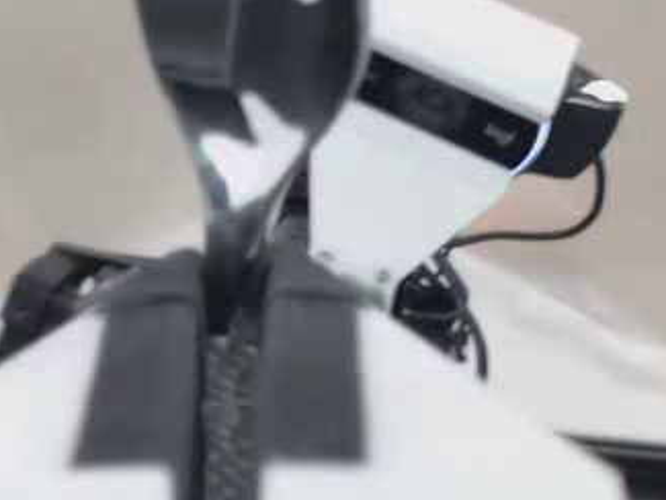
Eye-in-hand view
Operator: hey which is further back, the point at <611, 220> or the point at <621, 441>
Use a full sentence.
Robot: Seen from the camera, of the point at <611, 220> and the point at <621, 441> the further one is the point at <611, 220>.
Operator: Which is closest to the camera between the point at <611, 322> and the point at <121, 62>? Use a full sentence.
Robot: Of the point at <121, 62> and the point at <611, 322>, the one nearer the lens is the point at <121, 62>.
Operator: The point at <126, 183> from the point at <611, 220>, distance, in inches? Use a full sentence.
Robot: The 3D distance between the point at <126, 183> and the point at <611, 220> comes to 13.7 inches.
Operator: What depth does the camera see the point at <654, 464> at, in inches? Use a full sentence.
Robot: The point at <654, 464> is at a depth of 32.0 inches.
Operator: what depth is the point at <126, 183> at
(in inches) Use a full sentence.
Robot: Seen from the camera, the point at <126, 183> lies at a depth of 34.4 inches.
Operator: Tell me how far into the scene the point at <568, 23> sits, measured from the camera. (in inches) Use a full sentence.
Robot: From the viewpoint of this photo, the point at <568, 23> is 34.7 inches away.
